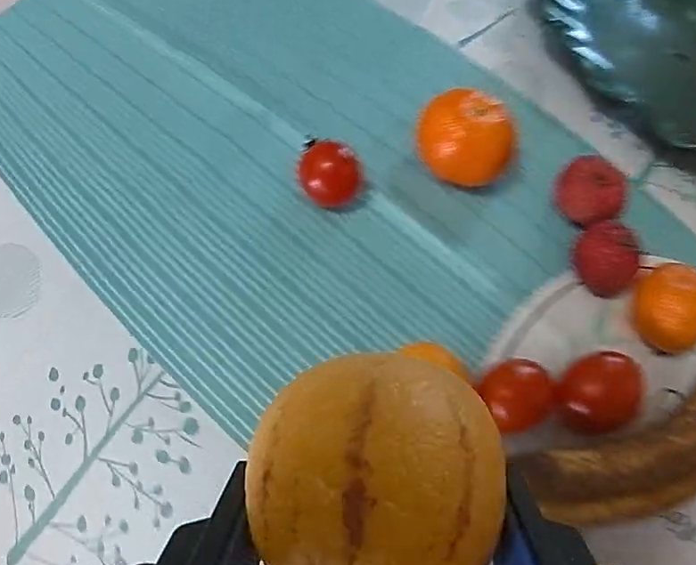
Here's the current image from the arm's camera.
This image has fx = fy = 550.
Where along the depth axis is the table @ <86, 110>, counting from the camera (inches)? 10.3 inches from the camera.
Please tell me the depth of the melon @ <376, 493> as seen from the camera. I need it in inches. Around 3.1 inches.
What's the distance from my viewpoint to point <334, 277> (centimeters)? 22.6 centimeters, roughly.
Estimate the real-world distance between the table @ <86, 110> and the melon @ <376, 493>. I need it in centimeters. It comes to 26.5 centimeters.
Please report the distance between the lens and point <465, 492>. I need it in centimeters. 8.0 centimeters, roughly.
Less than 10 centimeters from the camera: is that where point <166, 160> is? no
